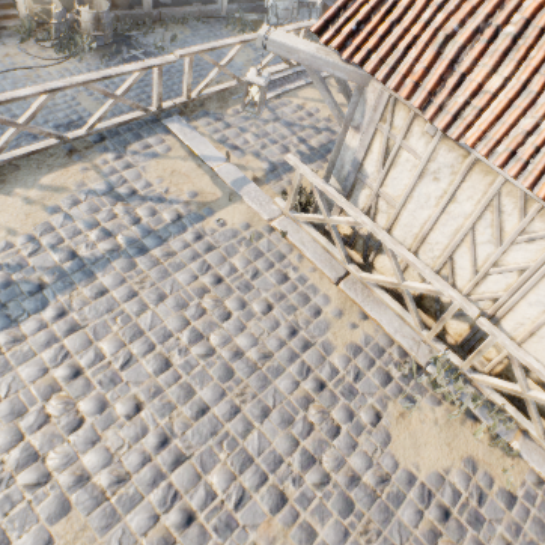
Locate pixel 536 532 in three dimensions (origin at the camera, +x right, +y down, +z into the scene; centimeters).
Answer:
(314, 302, 574)

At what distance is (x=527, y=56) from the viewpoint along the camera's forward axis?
4712 mm

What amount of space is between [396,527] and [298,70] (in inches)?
340

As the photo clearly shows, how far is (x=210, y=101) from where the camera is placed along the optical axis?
30.1ft

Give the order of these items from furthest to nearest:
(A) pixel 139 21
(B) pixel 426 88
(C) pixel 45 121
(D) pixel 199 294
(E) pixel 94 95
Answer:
(A) pixel 139 21
(E) pixel 94 95
(C) pixel 45 121
(D) pixel 199 294
(B) pixel 426 88

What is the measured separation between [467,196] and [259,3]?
626 inches

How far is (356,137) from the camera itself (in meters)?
6.21

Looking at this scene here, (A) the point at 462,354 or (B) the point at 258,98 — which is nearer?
(B) the point at 258,98

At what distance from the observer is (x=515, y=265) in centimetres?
541

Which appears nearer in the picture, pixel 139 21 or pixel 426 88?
pixel 426 88

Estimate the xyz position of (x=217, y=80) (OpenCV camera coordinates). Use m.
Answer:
(-1.68, -6.07, 14.84)

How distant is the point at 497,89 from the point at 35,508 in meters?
6.23

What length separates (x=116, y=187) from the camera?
7595 mm

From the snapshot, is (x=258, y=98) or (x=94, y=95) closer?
(x=258, y=98)

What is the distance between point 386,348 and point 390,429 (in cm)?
109

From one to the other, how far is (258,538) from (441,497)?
215 cm

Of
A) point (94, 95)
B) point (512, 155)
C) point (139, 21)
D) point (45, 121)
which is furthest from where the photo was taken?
point (139, 21)

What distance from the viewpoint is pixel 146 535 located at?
5247mm

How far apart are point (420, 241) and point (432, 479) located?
288cm

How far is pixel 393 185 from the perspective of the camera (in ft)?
20.3

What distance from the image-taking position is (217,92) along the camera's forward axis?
9.14 metres

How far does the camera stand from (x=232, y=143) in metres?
8.61

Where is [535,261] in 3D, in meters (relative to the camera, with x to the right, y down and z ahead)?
(3.03, -0.13, 5.20)
